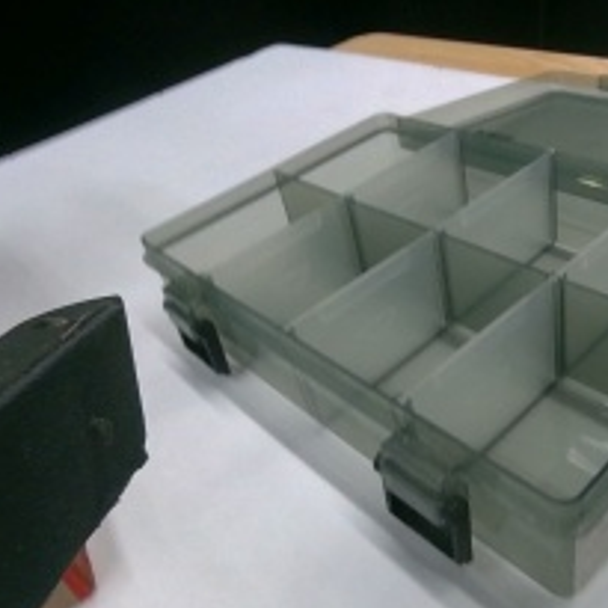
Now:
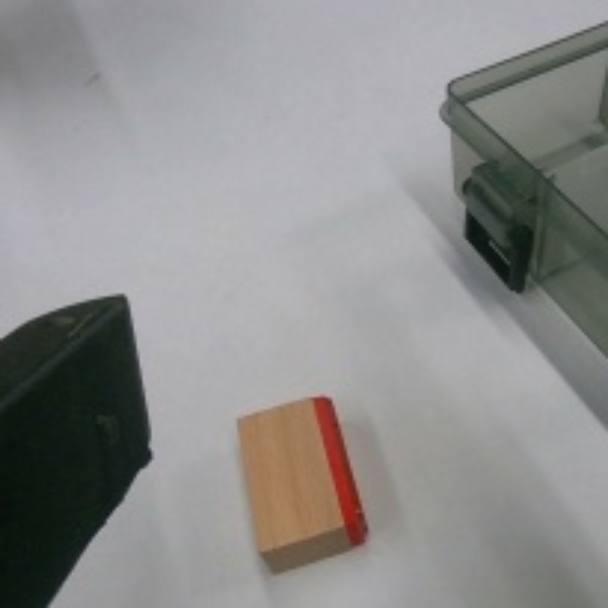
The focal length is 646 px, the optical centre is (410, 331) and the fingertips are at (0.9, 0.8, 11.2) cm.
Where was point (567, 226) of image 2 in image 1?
[237, 316]
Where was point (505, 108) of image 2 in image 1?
[198, 249]
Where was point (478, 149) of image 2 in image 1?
[168, 277]
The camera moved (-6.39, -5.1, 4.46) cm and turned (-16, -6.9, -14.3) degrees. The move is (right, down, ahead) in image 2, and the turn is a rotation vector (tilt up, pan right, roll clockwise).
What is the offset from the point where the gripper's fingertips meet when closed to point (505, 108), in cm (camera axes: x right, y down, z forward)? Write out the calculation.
In image 1: (198, 249)
Lens distortion: small
Without the rotation = (198, 249) rotated by (16, 6.9, 14.3) degrees = (318, 16)
Shift in x = 318 − 505 = -187 px
Pixels from centre = 318 − 410 = -92 px
Depth = (focal length × move right − pixels from centre × move ahead) ÷ shift = (646 × (-6.39) − (-92) × 4.46) ÷ (-187) = (-4127.94 − (-410.32)) ÷ (-187) = -3717.62 ÷ (-187) = 19.9 cm
Right of the camera = (x − centre x) × depth ÷ focal length = (505 − 410) × 19.9 ÷ 646 = 2.9 cm
Down from the camera = (y − centre y) × depth ÷ focal length = (108 − 331) × 19.9 ÷ 646 = -6.9 cm
From the fingertips = (right, down, depth) − fingertips = (2.9, -6.9, 19.9) − (0.9, 0.8, 11.2) = (2.0, -7.7, 8.7) cm
Between the fingers? no
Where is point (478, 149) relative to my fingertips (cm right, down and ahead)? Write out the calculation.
In image 1: (168, 277)
Lens distortion: small
Without the rotation = (168, 277) rotated by (16, 6.9, 14.3) degrees = (283, 40)
Shift in x = 283 − 478 = -195 px
Pixels from centre = 283 − 410 = -127 px
Depth = (focal length × move right − pixels from centre × move ahead) ÷ shift = (646 × (-6.39) − (-127) × 4.46) ÷ (-195) = (-4127.94 − (-566.42)) ÷ (-195) = -3561.52 ÷ (-195) = 18.3 cm
Right of the camera = (x − centre x) × depth ÷ focal length = (478 − 410) × 18.3 ÷ 646 = 1.9 cm
Down from the camera = (y − centre y) × depth ÷ focal length = (149 − 331) × 18.3 ÷ 646 = -5.2 cm
From the fingertips = (right, down, depth) − fingertips = (1.9, -5.2, 18.3) − (0.9, 0.8, 11.2) = (1.0, -6.0, 7.1) cm
Between the fingers? no
